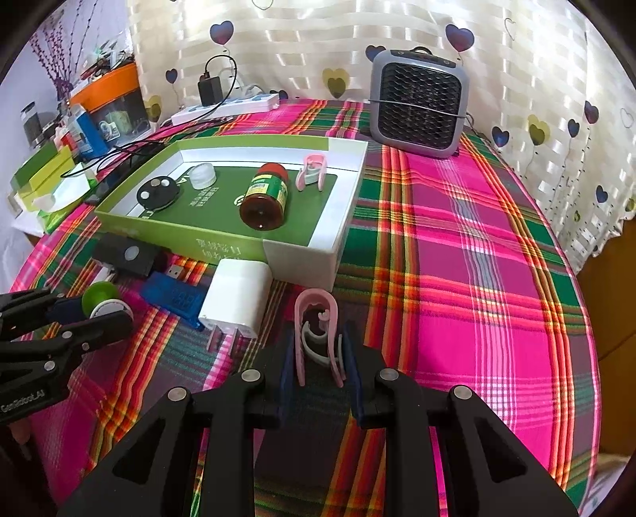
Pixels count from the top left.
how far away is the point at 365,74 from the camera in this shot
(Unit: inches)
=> 15.2in, roughly.
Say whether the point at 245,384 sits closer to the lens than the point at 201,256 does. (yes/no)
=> yes
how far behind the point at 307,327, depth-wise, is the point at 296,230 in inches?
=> Estimated 2.3in.
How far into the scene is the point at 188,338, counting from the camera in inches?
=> Depth: 5.0in.
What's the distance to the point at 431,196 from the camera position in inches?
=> It's roughly 8.1in from the lens.
